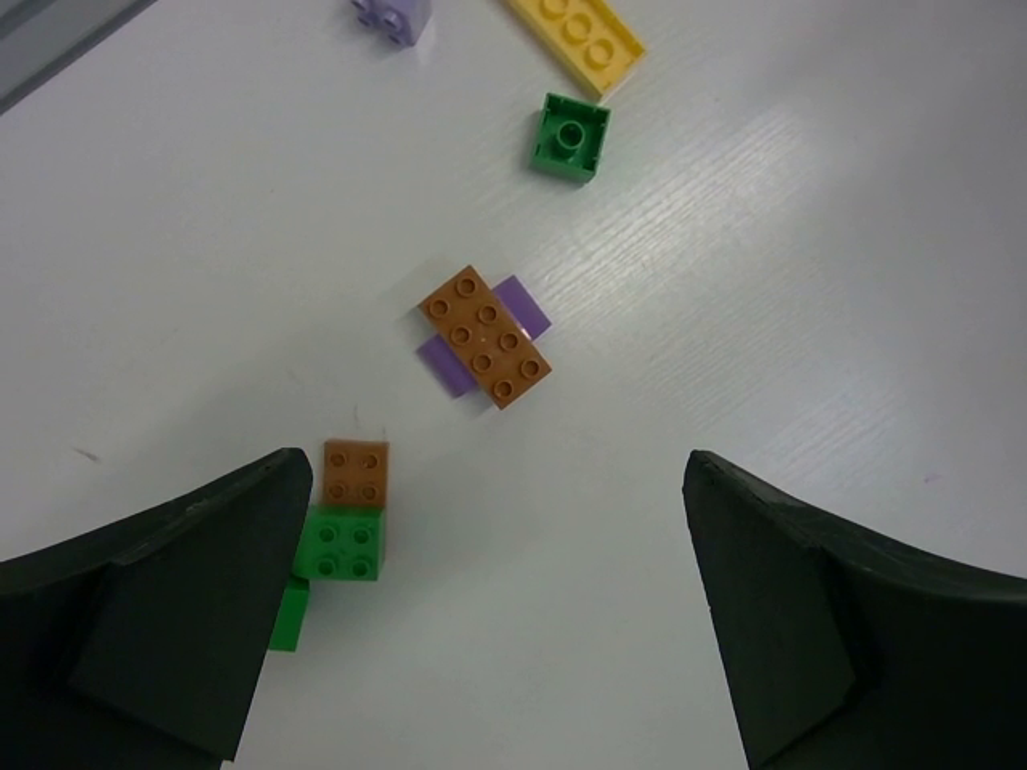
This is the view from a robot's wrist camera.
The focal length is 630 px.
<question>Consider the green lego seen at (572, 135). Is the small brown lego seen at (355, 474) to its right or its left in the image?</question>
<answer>Left.</answer>
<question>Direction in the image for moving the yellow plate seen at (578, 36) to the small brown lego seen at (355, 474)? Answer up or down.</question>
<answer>Down.</answer>
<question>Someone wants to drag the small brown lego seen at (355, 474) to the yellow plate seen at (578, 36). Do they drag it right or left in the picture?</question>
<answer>Right.</answer>
